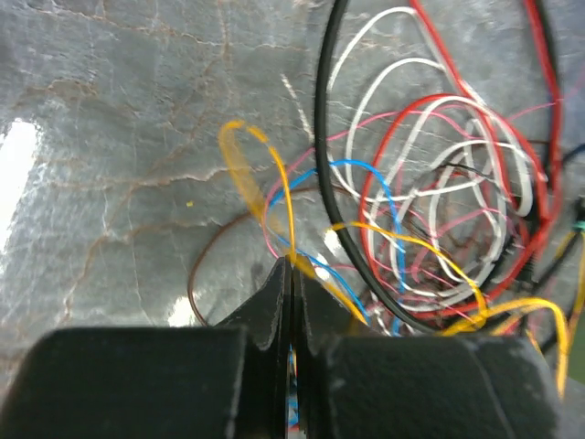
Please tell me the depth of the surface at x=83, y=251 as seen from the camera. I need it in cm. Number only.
13.9
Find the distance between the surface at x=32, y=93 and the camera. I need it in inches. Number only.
4.8
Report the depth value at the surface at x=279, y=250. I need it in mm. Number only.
180
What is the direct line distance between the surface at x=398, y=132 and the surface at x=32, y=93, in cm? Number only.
16.6
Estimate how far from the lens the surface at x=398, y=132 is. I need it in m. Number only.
0.198
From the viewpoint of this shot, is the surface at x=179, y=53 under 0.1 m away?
No
